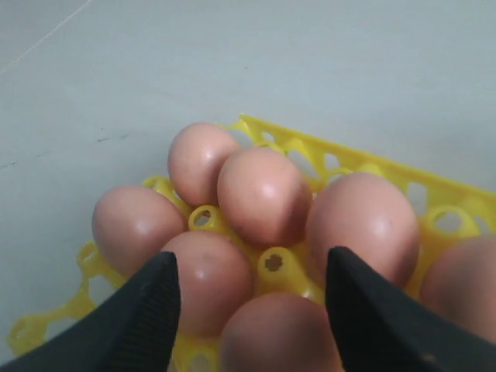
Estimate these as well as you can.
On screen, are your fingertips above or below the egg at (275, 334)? Above.
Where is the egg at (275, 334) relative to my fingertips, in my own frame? Right: 0.7 centimeters, down: 1.2 centimeters and back: 1.1 centimeters.
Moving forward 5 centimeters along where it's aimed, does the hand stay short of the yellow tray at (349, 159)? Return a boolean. True
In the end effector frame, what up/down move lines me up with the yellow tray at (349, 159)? Up: 1.1 centimeters.
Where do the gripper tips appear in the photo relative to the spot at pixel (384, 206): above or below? Below.
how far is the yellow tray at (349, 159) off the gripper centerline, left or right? Right: 5.2 centimeters.
